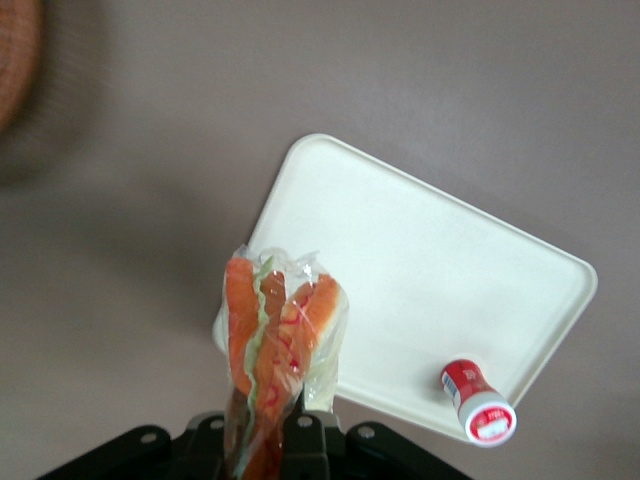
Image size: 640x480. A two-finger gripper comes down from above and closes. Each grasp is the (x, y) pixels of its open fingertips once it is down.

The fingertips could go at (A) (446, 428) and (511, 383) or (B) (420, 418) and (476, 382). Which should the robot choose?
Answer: A

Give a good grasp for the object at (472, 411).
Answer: [[448, 423], [509, 388]]

